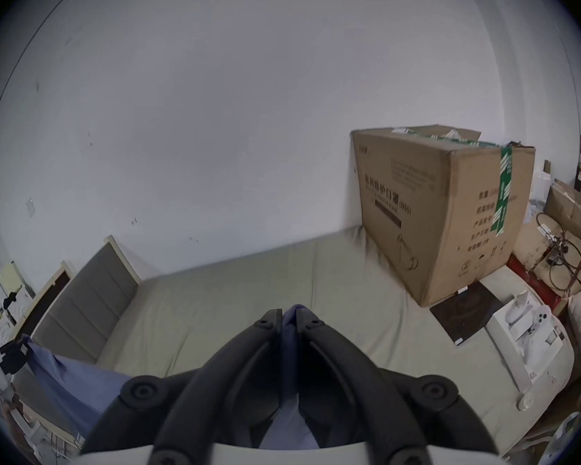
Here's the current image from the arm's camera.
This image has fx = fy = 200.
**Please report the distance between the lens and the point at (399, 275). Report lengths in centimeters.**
67.8 centimeters

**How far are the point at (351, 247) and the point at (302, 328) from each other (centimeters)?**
86.5 centimeters

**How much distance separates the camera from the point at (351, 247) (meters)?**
0.903 meters

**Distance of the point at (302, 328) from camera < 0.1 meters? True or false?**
true

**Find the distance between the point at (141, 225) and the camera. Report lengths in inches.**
36.8 inches

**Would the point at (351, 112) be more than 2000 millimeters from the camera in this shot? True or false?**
false

